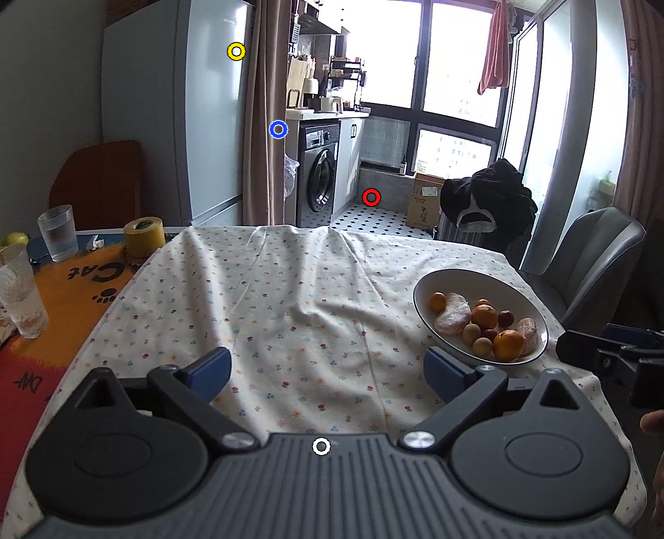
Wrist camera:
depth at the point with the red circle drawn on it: 2919 millimetres
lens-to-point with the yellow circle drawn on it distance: 911 millimetres
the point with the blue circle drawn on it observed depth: 1260 millimetres
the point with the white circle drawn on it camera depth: 58 millimetres
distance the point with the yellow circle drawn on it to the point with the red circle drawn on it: 2151 millimetres
